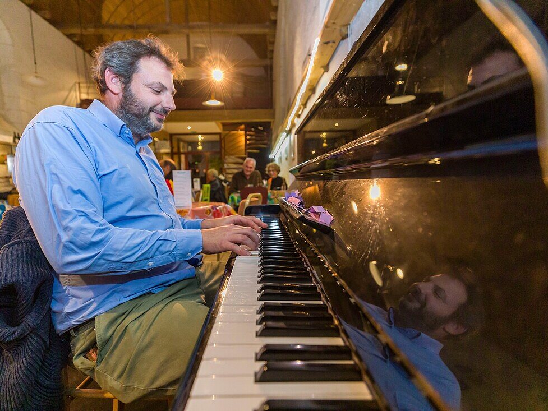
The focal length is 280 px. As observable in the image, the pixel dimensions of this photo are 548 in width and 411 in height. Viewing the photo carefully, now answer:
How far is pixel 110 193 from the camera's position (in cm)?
108

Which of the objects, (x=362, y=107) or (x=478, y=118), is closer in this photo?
(x=478, y=118)

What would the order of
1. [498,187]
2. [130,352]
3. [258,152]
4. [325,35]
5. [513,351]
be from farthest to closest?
[258,152] > [325,35] > [130,352] > [498,187] > [513,351]

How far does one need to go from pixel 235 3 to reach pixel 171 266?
11.3 metres

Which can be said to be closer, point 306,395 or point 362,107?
point 306,395

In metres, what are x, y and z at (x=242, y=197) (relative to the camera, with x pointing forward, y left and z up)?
(5.72, 0.65, 0.17)

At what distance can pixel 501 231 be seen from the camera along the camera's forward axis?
15.6 inches

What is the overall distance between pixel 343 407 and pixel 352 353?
111 mm

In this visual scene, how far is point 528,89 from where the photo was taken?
1.06ft

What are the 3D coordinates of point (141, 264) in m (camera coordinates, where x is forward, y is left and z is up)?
(0.95, 0.46, -0.20)

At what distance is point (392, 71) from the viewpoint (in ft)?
2.61

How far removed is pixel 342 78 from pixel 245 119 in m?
10.6

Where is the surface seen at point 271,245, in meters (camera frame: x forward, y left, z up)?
(1.25, 0.01, -0.18)

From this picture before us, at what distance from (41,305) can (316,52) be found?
2.25 metres

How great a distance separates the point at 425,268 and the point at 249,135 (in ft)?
46.5

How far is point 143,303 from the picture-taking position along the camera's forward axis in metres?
1.00

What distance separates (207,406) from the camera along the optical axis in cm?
40

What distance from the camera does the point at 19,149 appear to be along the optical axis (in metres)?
0.95

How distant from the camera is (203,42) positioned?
1168 centimetres

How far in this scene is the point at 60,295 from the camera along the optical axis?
0.99 m

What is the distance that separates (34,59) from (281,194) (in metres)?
9.04

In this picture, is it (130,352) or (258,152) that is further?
(258,152)

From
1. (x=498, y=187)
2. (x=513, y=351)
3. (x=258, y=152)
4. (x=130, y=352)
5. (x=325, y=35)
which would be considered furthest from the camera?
(x=258, y=152)
